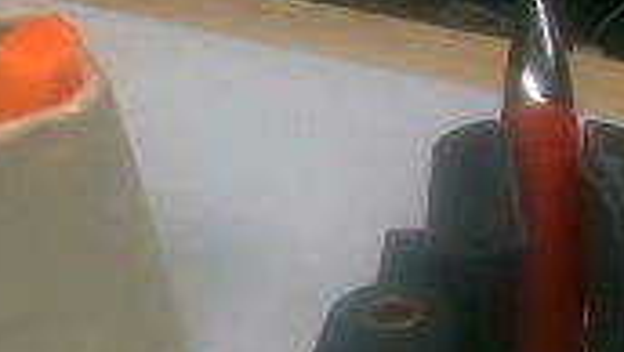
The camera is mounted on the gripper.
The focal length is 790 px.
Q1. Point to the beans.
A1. I can't find the beans in this picture.

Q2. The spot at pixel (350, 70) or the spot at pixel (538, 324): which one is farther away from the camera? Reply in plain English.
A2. Comparing the spot at pixel (538, 324) and the spot at pixel (350, 70), the more distant object is the spot at pixel (350, 70).

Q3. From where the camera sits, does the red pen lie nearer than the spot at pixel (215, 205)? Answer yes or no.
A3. yes

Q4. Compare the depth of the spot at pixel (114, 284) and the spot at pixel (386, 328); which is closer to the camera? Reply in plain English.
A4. Of the spot at pixel (114, 284) and the spot at pixel (386, 328), nearest the camera position is the spot at pixel (386, 328).

